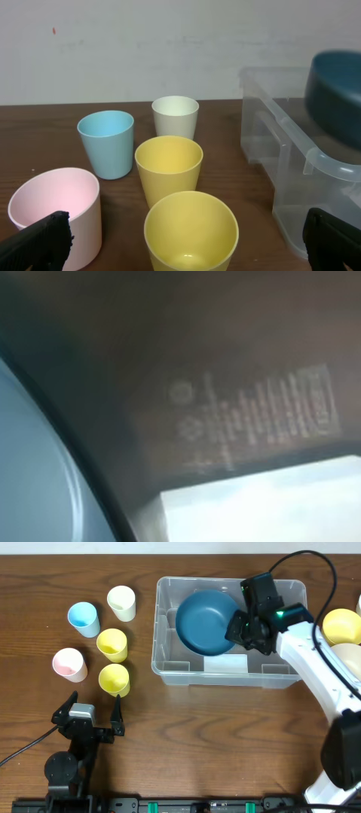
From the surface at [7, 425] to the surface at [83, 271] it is 100 millimetres.
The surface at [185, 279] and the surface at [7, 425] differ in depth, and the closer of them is the surface at [7, 425].
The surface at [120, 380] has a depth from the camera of 217 millimetres.
